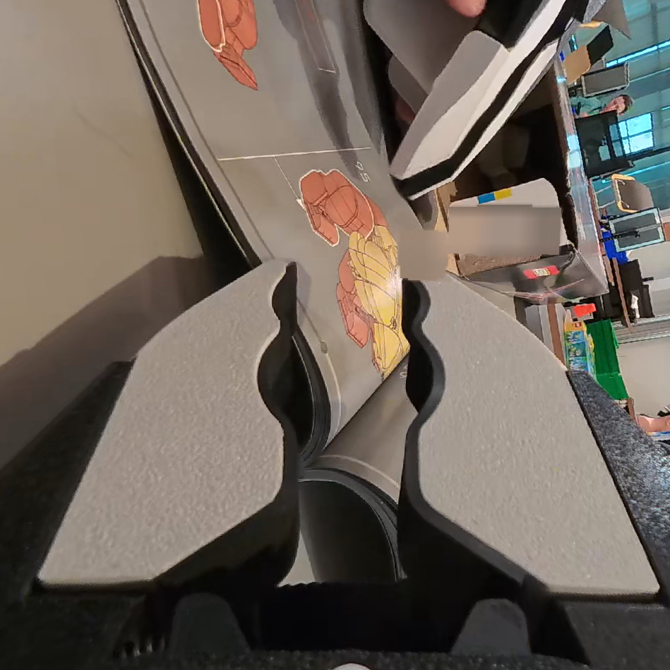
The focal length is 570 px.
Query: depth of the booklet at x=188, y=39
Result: Roughly 16.0cm.
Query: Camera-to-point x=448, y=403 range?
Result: Close to 8.8cm.
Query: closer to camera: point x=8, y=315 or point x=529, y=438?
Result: Point x=529, y=438 is closer.
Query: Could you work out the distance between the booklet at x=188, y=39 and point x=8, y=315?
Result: Around 10.0cm, point to point.
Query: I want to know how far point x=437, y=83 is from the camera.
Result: The camera is 18.9cm from point x=437, y=83.
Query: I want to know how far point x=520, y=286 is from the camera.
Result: The depth is 42.4cm.
